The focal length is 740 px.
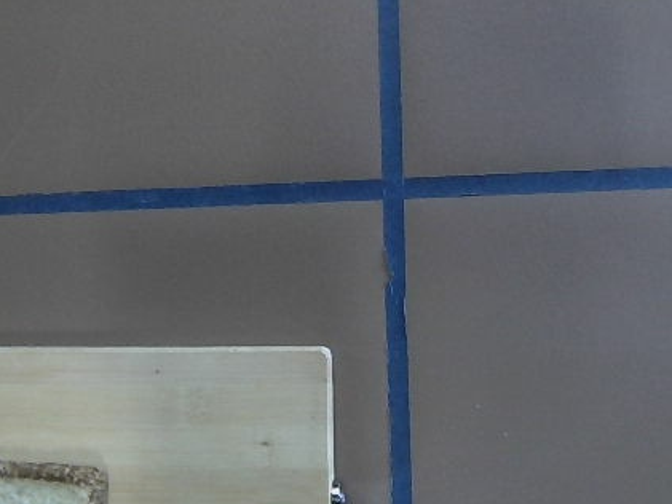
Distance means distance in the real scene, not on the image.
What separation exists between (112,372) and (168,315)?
37 millimetres

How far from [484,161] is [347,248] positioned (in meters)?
0.077

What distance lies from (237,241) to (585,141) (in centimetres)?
17.3

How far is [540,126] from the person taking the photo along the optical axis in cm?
34.6

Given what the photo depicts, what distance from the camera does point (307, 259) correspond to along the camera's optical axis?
1.177 ft

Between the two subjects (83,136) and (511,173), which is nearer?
(511,173)

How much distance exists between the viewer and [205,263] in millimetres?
365

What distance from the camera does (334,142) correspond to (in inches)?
14.12

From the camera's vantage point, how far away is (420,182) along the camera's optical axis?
1.158 feet

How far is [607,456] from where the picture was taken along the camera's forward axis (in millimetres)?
339

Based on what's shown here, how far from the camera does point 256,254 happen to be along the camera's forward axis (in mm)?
362

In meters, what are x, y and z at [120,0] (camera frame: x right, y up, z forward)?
(-0.107, 0.125, 0.374)

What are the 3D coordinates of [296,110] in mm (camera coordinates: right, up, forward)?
(-19, 69, 361)

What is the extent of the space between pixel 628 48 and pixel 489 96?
0.224ft

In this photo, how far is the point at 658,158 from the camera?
0.339 m

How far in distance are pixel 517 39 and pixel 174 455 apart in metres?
0.256

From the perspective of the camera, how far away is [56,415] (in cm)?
36.0

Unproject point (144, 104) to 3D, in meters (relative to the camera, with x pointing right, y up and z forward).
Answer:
(-0.094, 0.073, 0.371)

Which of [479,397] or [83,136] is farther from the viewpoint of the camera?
[83,136]

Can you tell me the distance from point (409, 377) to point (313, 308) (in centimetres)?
5.7
